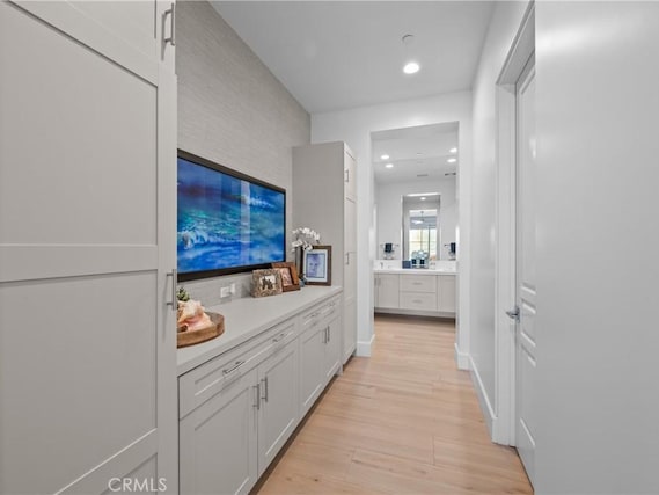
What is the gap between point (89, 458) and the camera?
2.34ft

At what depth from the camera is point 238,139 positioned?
2.26 m

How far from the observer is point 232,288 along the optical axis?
212 cm

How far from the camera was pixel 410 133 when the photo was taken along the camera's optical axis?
11.2 ft

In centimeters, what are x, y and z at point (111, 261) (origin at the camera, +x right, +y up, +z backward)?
(-55, -3, -75)

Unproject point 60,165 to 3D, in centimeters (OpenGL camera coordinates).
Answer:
(-60, 18, -66)

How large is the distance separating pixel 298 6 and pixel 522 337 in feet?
8.03

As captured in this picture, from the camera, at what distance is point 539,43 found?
1172 millimetres

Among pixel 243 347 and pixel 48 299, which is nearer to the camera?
pixel 48 299

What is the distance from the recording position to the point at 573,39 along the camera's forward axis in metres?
0.89

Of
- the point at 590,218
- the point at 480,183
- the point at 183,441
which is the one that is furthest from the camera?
the point at 480,183

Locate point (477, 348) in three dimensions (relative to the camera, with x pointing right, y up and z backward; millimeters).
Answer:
(1266, -863, -2622)

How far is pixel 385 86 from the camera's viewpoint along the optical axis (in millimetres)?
3005

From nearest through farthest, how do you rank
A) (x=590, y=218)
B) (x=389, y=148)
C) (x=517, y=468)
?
(x=590, y=218) < (x=517, y=468) < (x=389, y=148)

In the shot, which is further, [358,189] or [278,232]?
[358,189]

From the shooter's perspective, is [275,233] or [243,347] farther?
[275,233]

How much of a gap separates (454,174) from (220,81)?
167 inches

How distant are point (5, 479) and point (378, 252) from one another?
5528 millimetres

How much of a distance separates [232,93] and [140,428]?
214 centimetres

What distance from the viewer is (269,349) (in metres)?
1.54

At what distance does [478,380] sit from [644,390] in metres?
2.12

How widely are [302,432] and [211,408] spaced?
111 cm

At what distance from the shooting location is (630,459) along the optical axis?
653mm
